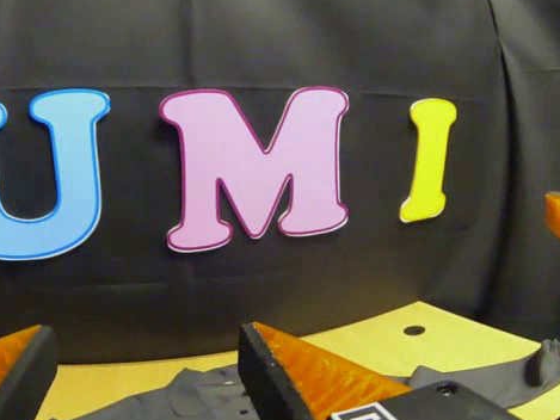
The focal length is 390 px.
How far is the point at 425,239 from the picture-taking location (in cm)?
92.9

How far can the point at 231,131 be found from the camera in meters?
0.65

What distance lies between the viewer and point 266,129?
0.68 meters

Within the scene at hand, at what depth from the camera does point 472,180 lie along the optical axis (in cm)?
95.5

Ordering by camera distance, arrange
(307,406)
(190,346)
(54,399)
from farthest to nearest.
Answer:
(190,346)
(54,399)
(307,406)

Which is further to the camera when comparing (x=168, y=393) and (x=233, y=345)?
(x=233, y=345)

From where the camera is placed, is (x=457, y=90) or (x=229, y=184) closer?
(x=229, y=184)

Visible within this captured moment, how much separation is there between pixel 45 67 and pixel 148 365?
2.310ft

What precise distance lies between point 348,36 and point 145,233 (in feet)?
1.97

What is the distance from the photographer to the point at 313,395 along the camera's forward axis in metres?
0.10

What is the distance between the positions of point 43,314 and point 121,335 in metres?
0.17

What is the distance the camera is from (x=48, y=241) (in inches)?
21.81

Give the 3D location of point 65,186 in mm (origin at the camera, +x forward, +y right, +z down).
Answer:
(549, -346, -38)

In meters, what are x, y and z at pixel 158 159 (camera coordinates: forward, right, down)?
(0.609, -0.202, -0.096)

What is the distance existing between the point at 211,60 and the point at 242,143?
0.18 meters

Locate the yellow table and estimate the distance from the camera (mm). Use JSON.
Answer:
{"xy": [387, 343], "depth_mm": 826}

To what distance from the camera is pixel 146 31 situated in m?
0.56

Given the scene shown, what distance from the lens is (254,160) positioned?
0.68 metres
